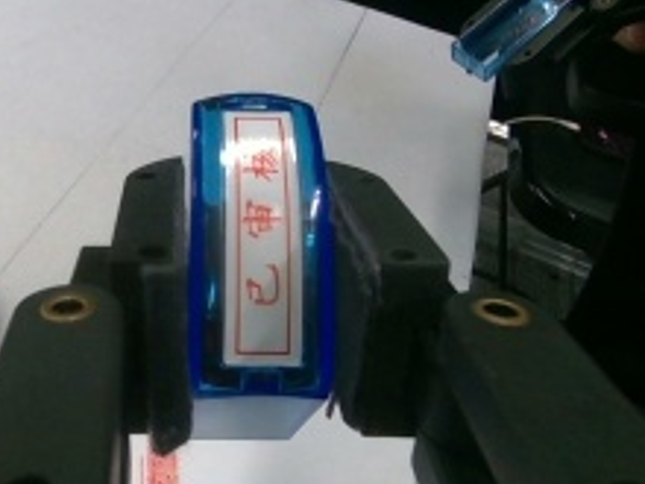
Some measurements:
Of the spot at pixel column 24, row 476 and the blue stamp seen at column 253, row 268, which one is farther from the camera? The blue stamp seen at column 253, row 268
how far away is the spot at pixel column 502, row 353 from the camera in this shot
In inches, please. 2.9 in
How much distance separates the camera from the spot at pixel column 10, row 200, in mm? 280 mm
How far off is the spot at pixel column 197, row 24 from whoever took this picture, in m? 0.433 m
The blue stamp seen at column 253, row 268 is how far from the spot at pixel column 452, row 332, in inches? 1.1 in
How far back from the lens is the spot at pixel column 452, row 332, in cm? 7.9 cm
